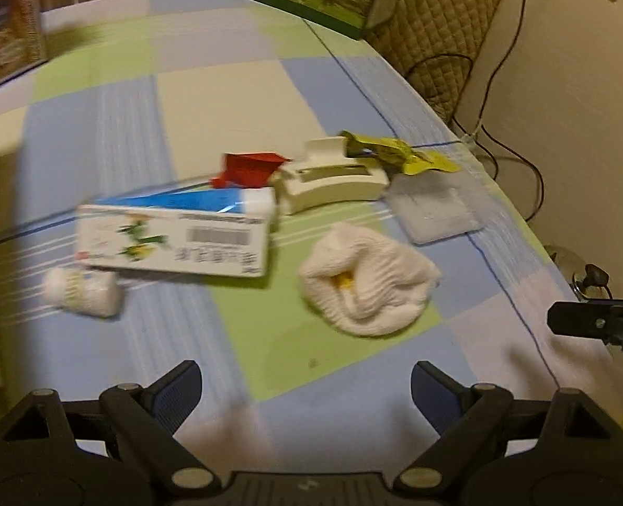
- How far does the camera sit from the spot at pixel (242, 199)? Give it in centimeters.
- Roughly 25.9 cm from the viewpoint.
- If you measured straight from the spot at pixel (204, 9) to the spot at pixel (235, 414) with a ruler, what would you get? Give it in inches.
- Roughly 20.3 in in a straight line.
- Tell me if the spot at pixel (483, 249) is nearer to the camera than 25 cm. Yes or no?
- No
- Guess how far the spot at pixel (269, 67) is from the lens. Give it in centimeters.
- Depth: 39.9 cm.
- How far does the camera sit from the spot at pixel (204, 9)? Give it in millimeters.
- About 458 mm.
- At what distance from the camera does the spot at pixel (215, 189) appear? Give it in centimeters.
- Estimated at 26.6 cm.
